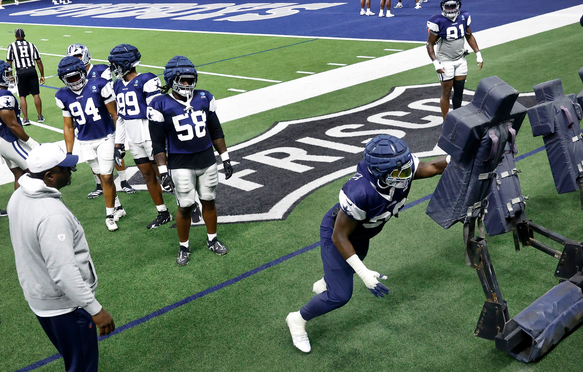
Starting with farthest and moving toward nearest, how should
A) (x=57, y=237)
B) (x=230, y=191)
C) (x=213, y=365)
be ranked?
(x=230, y=191) > (x=213, y=365) > (x=57, y=237)

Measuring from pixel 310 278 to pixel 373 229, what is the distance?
152 centimetres

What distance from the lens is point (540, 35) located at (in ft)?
51.0

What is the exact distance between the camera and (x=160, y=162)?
5.71 metres

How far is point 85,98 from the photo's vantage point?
6727 mm

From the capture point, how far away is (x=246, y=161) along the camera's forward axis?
877 cm

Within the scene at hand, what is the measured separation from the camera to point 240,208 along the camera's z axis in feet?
23.7

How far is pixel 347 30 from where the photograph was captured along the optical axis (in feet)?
66.3

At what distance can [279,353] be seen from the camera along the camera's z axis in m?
4.50

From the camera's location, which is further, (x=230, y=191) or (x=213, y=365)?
(x=230, y=191)

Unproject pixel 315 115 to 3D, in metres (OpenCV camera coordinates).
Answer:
(0.50, -1.43, 10.73)

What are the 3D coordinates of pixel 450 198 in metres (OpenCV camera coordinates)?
(1.21, 0.09, 3.98)

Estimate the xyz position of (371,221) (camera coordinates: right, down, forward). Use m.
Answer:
(0.61, 0.27, 3.98)

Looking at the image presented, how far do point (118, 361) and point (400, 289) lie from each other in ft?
8.85

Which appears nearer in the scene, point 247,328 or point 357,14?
point 247,328

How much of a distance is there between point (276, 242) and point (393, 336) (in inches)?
82.7

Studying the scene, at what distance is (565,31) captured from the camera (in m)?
15.7

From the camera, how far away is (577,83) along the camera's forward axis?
1083cm

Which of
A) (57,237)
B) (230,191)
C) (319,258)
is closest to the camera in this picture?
(57,237)

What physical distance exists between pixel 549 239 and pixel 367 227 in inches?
114

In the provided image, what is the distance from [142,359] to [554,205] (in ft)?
16.7

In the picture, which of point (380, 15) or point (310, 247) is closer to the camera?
point (310, 247)

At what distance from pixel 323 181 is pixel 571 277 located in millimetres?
3800
